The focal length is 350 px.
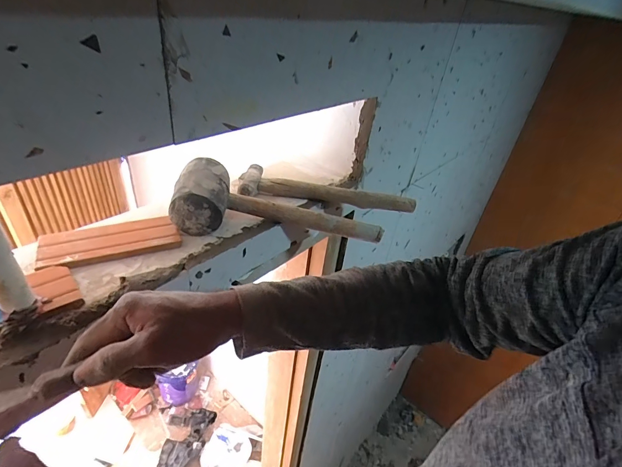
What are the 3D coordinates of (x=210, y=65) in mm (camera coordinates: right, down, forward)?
(-88, -147, 307)

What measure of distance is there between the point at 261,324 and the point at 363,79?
37.5 cm

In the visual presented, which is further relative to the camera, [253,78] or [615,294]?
[253,78]

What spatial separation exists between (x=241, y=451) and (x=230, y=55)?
269.5 centimetres

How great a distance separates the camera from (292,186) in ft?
1.807

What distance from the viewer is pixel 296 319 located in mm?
320

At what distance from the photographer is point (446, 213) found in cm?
138.8

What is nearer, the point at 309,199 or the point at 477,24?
the point at 309,199

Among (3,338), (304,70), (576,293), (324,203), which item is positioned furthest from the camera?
(324,203)

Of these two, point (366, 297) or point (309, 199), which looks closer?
point (366, 297)

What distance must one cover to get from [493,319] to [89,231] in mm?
450

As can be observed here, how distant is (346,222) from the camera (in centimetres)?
51.6

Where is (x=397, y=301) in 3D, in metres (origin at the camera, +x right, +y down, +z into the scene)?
(0.084, 0.066, 0.344)

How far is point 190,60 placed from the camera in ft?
0.953

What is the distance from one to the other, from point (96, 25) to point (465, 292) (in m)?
0.360

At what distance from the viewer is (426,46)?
61.0cm

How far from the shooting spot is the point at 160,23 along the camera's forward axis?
0.260 meters

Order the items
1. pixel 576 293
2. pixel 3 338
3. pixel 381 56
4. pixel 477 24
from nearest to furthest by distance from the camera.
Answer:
1. pixel 576 293
2. pixel 3 338
3. pixel 381 56
4. pixel 477 24

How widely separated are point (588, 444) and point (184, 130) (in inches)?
14.09

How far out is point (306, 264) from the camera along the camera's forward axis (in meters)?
0.758

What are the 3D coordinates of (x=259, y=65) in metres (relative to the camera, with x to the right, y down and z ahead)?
(-0.052, -0.168, 0.350)

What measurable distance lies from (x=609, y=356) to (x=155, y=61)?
36.7 cm

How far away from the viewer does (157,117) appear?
291 mm
